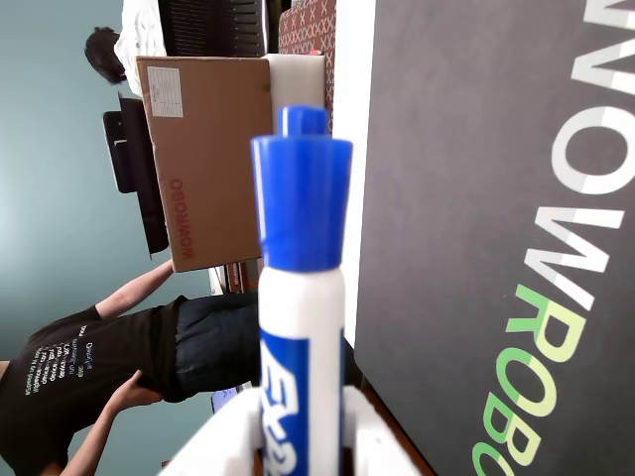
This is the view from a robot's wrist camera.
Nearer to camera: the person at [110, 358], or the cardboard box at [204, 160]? cardboard box
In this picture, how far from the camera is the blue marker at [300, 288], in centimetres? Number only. 7.2
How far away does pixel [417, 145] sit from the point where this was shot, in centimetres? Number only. 26.1
